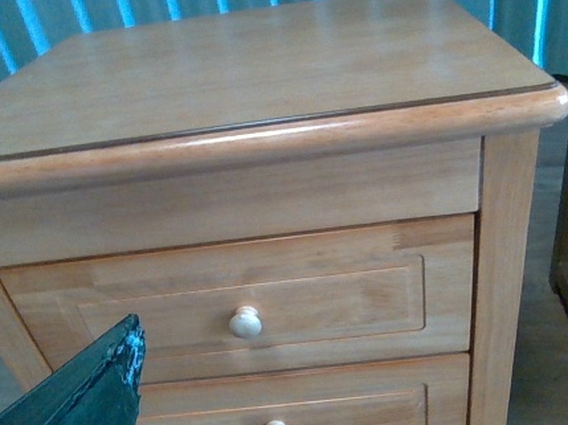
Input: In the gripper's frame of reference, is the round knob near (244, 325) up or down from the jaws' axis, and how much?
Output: Down by 0.216 m
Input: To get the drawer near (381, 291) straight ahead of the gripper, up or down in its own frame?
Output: Down
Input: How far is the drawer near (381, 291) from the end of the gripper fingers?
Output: About 0.325 m
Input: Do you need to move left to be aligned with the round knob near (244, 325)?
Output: Yep
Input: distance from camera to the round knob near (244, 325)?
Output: About 0.414 m
